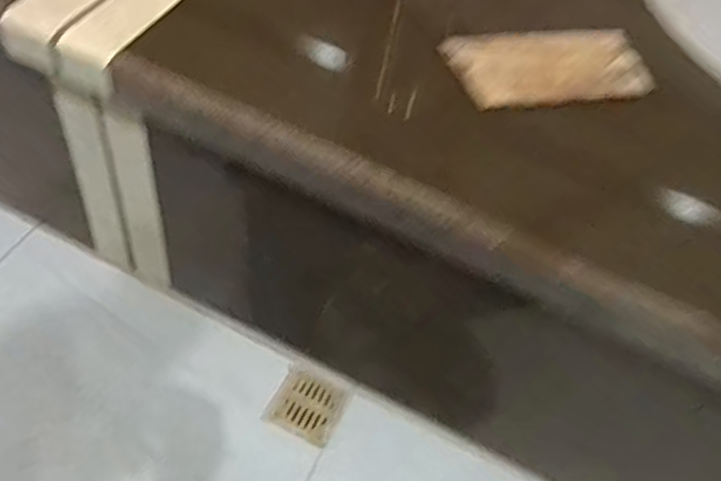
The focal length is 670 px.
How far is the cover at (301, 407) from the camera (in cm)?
101.5
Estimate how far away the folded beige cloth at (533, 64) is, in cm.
30.5
